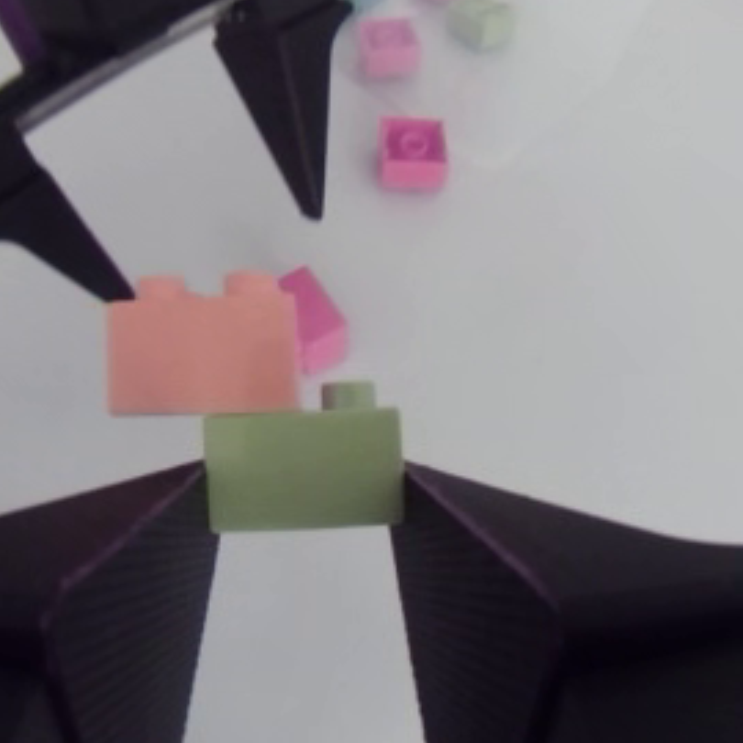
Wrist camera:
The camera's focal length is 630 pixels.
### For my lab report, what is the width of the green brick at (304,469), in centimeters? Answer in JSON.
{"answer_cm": 1.9}

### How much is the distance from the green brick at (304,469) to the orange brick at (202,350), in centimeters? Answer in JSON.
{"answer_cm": 2.6}

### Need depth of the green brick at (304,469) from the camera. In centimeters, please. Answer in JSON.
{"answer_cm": 9.8}

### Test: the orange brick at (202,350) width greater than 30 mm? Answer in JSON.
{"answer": false}

